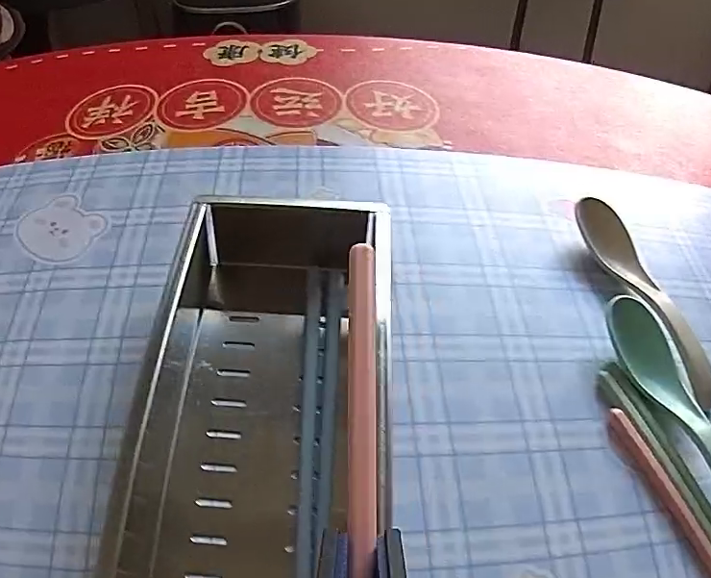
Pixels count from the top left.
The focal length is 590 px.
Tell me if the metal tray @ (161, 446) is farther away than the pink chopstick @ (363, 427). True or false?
True.
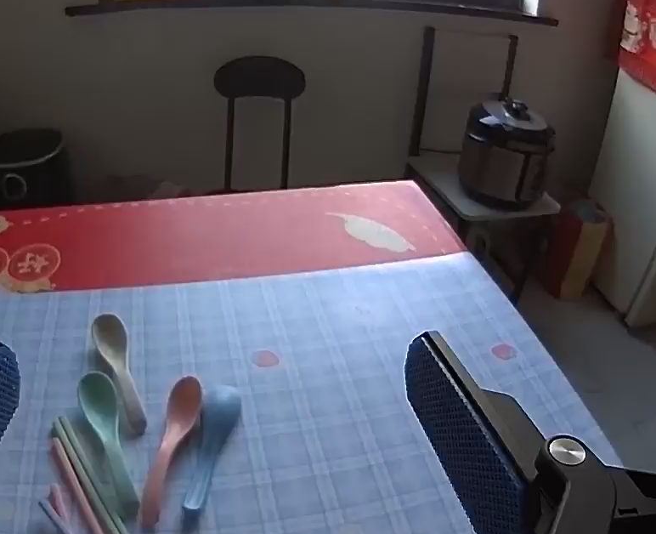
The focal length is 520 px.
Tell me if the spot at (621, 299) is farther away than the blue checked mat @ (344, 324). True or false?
True.
